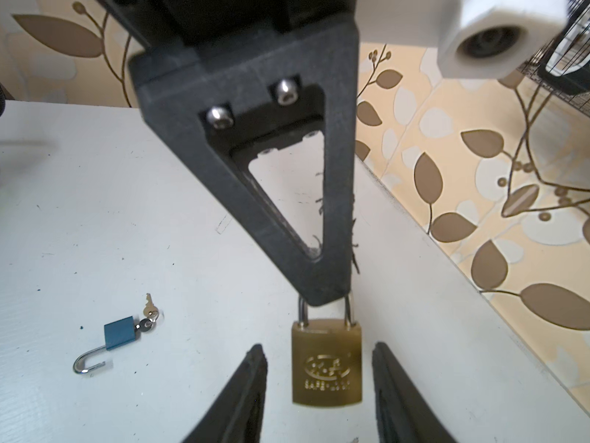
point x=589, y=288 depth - 36.7 centimeters
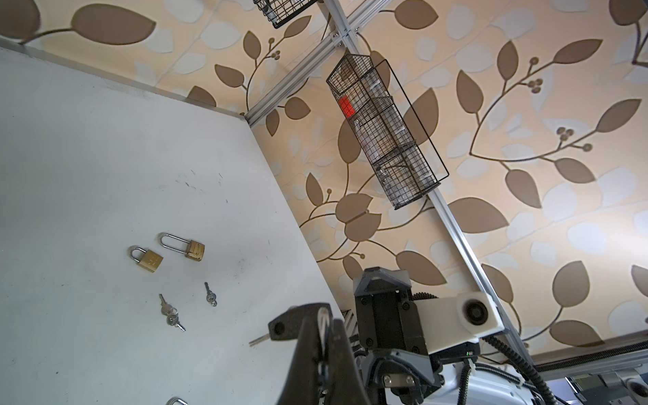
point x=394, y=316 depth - 24.4 centimeters
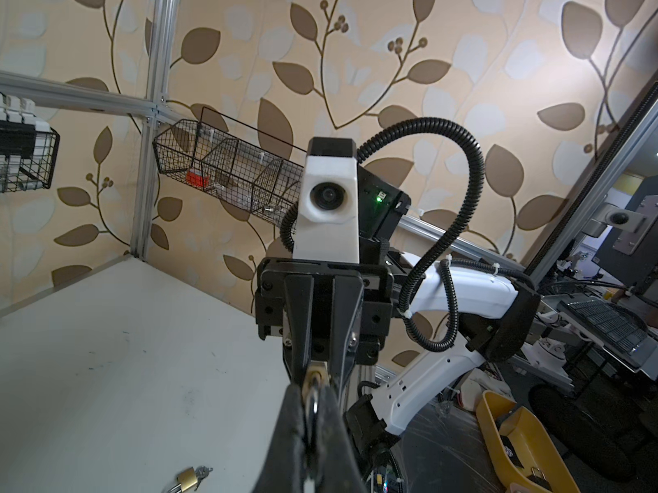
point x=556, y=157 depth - 61.5 centimeters
